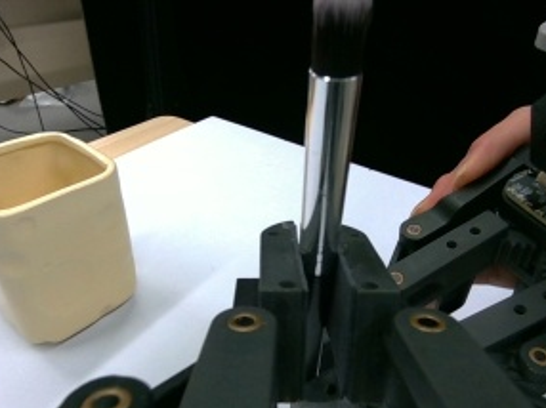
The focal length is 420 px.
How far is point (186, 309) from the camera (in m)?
0.304
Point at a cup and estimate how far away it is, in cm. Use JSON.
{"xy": [35, 248], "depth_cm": 22.1}
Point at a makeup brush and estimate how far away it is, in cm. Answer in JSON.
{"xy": [329, 115], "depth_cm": 7.1}
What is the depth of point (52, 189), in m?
0.294
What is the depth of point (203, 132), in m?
0.548
